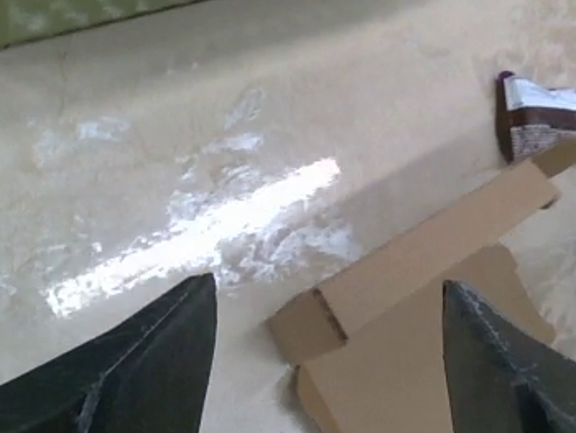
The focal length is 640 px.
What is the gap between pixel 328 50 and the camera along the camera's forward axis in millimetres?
374

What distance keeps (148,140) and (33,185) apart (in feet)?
0.187

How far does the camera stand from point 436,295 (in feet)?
1.179

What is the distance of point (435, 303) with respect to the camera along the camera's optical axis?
358 millimetres

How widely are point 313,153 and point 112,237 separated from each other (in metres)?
0.114

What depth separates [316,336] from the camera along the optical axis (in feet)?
0.914

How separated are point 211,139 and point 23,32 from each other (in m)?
0.100

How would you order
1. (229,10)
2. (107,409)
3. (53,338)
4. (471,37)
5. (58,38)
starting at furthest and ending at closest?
(471,37), (229,10), (58,38), (53,338), (107,409)

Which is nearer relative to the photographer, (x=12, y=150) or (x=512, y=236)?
(x=12, y=150)

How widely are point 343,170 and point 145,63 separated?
0.119 meters

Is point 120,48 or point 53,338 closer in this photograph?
point 53,338

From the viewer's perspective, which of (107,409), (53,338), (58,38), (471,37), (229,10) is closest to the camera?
(107,409)

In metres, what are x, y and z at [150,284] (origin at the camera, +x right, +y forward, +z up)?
(-0.065, 0.317, -0.032)

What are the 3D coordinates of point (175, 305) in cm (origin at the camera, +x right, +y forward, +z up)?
(-2.1, 12.5, -1.7)

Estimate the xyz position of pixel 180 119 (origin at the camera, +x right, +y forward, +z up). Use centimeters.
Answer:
(-5.5, 33.9, 5.1)

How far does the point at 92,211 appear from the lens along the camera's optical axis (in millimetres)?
317

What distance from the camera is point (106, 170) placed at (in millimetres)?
323

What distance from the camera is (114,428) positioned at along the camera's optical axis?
9.0cm

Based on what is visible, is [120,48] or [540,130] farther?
[540,130]

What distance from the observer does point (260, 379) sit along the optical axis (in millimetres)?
322

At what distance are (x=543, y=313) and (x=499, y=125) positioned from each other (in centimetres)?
12.0

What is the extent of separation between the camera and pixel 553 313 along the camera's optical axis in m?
0.380

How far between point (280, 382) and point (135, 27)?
19.8cm
